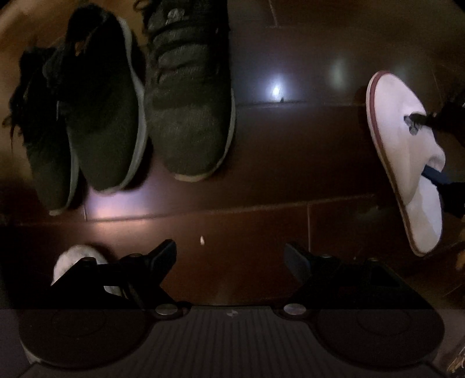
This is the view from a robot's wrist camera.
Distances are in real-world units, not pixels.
Going straight from the spot at (375, 149) to the spot at (383, 214) covers 8.7 cm.
Going straight from the dark wooden floor at (262, 151) to the spot at (294, 224) covers 9.3 cm.
Going straight from the spot at (300, 205) to the spot at (296, 283) covers 10.1 cm.
Going straight from the spot at (211, 334) to the spot at (206, 81) covers 18.7 cm.
In camera coordinates, the dark wooden floor at (262, 151) has a depth of 24.1 cm.
